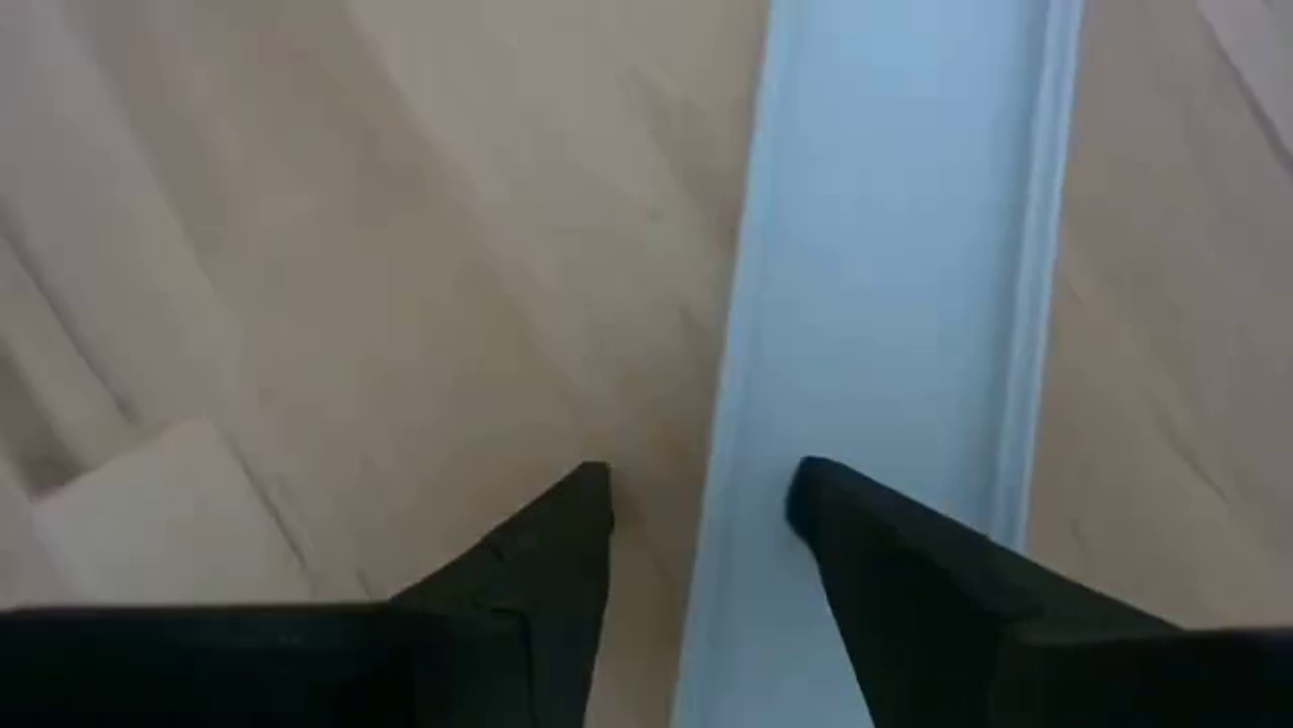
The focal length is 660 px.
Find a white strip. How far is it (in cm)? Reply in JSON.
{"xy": [900, 231], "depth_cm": 11.6}
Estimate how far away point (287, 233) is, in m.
0.114
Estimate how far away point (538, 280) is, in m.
0.114
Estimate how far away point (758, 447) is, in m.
0.114
